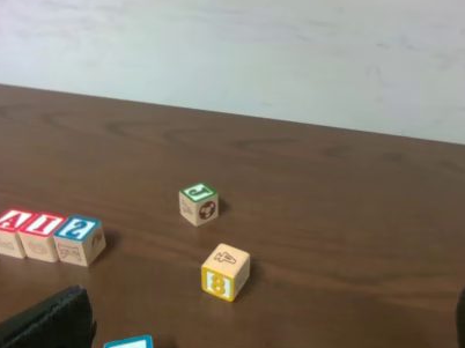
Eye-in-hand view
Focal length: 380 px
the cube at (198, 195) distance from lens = 38.2 centimetres.
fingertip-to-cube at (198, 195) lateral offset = 7.3 centimetres to the left.
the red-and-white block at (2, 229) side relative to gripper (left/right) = Left.
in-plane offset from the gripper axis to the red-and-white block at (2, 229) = 23.0 centimetres to the left; 10.4 centimetres down.
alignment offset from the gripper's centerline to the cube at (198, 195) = 7.3 centimetres to the left; 10.5 centimetres down.
